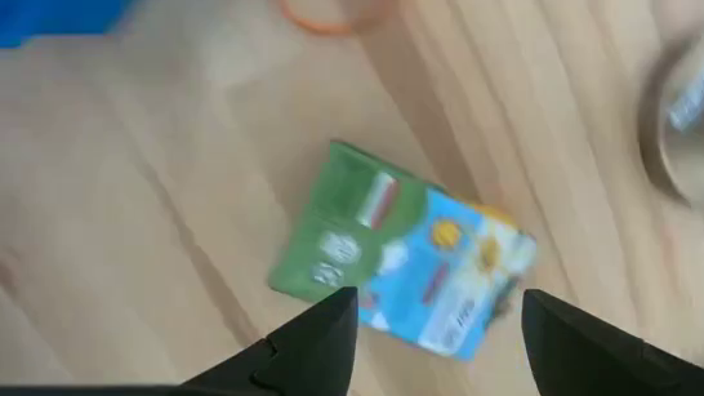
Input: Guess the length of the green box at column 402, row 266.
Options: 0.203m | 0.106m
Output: 0.106m
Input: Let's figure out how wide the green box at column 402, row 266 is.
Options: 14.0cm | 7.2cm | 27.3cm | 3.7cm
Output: 7.2cm
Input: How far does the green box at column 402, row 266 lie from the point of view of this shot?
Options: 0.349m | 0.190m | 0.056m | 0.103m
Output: 0.190m
